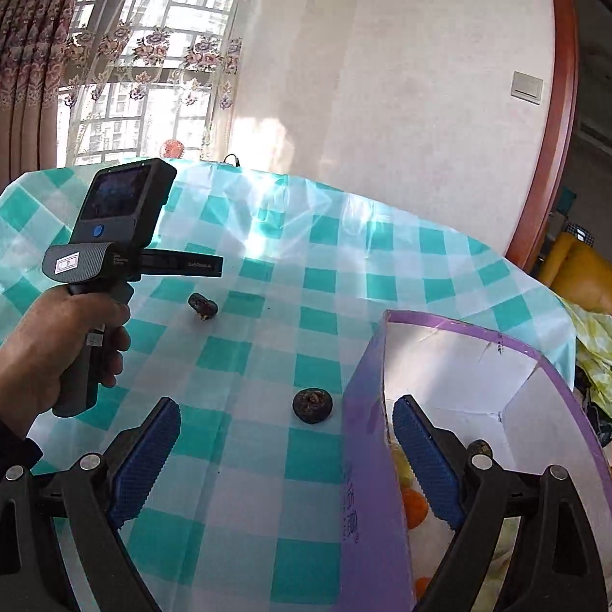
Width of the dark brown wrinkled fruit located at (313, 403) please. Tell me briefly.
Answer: Approximately 40mm.
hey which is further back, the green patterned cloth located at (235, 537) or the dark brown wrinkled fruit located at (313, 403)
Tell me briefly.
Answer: I think the dark brown wrinkled fruit.
